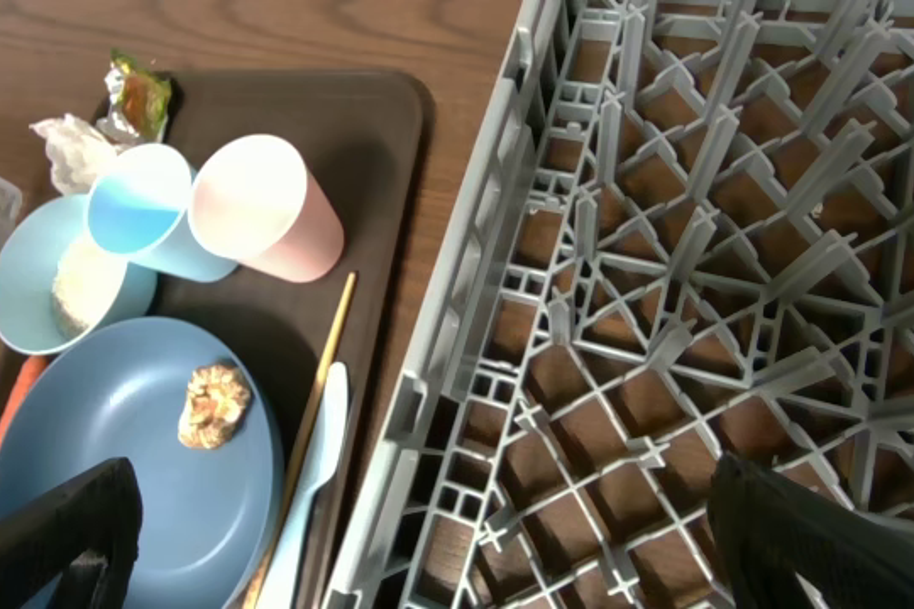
If the end effector travels 0.37 metres straight along where it's pointed, does it stop short of the blue plate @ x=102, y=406?
1: No 2: Yes
1
In this image, is the pink cup less than 0.13 metres from the tips of the fingers?
1: No 2: Yes
1
Estimate the left/right move needed to align the gripper with the blue plate.
1: 0.231 metres to the right 2: 0.231 metres to the left
2
